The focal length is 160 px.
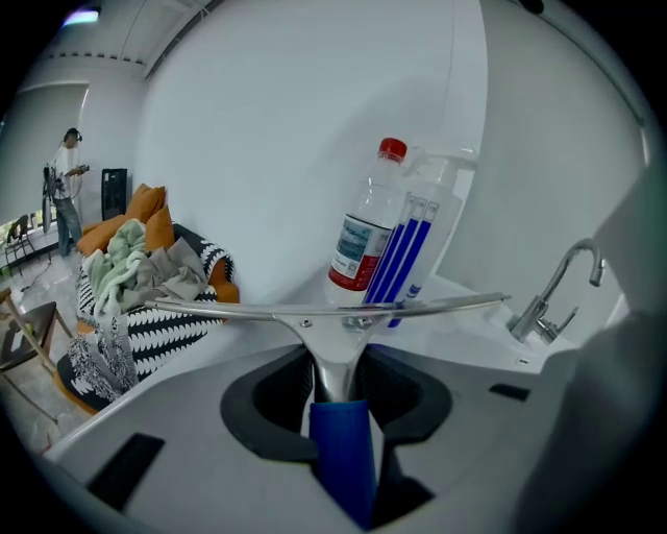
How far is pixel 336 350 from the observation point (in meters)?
0.087

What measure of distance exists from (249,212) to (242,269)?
22.0cm

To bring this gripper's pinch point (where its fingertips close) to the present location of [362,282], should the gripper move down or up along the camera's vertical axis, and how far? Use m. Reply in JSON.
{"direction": "up", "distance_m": 0.033}

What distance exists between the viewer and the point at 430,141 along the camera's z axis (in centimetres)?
24.3

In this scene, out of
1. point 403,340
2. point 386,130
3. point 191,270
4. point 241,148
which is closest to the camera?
point 403,340

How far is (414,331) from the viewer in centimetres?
20.6

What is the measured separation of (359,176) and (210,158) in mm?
610

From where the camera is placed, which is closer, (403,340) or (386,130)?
(403,340)

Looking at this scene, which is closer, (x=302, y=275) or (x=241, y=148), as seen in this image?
(x=302, y=275)

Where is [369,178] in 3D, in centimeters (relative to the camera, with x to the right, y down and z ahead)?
(4.1, -10.1, 16.4)

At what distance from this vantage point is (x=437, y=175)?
0.130 metres

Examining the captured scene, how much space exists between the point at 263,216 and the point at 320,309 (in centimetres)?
42.7

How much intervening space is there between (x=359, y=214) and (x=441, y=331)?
21.9 cm

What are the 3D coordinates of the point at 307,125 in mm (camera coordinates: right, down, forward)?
(-64, -359, 319)

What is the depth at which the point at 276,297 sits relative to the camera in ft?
0.585

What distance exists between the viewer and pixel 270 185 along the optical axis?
0.405m

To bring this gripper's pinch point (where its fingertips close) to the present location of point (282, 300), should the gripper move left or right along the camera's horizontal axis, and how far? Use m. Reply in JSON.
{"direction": "left", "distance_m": 0.068}

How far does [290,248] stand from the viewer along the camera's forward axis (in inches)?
17.46

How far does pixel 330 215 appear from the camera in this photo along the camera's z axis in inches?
14.71

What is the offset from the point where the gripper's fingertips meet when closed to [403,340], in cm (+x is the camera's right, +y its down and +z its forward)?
(8.6, 4.5, 7.8)

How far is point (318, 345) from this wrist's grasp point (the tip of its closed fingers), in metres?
0.027

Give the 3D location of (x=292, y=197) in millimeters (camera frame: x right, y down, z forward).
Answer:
(-109, -184, 393)

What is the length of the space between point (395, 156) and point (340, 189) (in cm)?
20.6

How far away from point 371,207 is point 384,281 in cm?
8.6

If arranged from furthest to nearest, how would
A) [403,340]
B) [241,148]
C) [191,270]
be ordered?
[191,270] > [241,148] > [403,340]

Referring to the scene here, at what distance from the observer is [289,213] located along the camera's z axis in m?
0.411

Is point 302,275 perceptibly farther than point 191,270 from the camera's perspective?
No
